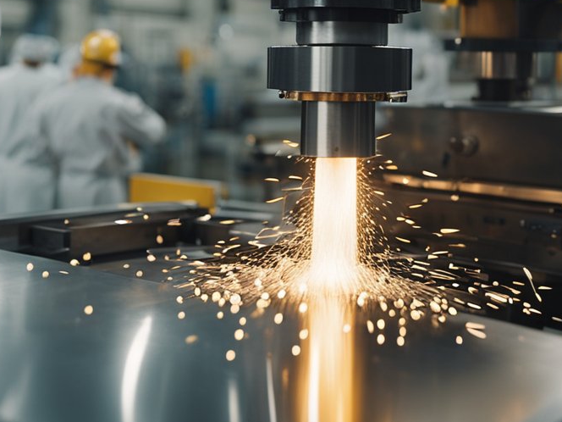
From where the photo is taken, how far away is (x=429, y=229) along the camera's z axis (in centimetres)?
131

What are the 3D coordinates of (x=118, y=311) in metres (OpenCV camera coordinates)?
(-0.17, 0.11, 0.85)

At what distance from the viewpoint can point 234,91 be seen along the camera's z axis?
816 cm

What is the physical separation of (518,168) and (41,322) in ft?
2.45

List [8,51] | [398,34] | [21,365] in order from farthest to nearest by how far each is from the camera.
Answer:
[8,51] > [398,34] > [21,365]

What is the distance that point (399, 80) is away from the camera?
92 centimetres

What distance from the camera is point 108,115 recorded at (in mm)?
3906

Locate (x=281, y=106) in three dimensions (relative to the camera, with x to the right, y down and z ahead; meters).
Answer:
(0.00, -1.19, 8.98)

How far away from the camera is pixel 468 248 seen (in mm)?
1242

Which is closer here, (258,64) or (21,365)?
(21,365)

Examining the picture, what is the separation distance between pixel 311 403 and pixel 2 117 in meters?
4.38

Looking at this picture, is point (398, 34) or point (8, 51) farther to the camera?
point (8, 51)

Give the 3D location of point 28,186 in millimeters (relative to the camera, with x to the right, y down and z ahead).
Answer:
(-1441, -142, 4508)

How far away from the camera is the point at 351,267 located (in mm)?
1059

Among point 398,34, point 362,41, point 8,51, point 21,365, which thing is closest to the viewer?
point 21,365

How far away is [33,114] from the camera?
4319 mm

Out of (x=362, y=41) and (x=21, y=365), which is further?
(x=362, y=41)

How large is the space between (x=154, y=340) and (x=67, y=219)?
0.64m

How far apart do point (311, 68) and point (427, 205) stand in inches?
19.4

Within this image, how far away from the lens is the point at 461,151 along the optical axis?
1.27 metres

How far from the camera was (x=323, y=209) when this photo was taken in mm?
1036

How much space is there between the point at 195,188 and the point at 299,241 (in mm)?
1991

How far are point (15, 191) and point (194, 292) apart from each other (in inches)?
151
